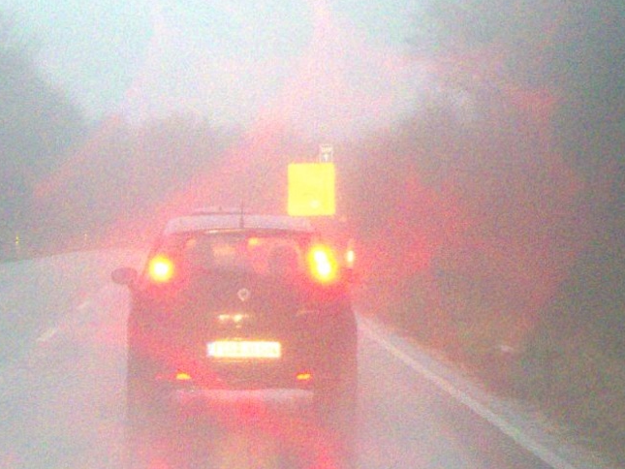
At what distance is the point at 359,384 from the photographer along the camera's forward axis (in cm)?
2294

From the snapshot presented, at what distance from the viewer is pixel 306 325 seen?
22873mm

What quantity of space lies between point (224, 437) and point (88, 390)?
3.25 feet

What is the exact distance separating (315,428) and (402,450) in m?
0.62

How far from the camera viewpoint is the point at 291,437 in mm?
22899

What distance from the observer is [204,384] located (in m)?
22.9

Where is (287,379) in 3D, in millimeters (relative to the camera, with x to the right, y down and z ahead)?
(-177, 994, 22907)

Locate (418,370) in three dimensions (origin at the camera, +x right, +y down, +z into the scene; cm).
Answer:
(74, 94, 2312)

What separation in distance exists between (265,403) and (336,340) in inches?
25.4

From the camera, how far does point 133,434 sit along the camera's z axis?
22906mm

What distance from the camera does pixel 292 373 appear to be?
2290cm

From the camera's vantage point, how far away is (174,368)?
22.9 meters

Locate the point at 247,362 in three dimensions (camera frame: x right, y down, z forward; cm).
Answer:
(-45, 88, 2286)

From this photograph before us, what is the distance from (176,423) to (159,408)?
458 millimetres

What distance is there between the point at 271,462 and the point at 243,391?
53cm

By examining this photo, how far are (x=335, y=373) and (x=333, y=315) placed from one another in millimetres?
404

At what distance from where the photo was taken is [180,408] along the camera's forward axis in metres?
22.8

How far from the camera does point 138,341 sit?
75.0 ft
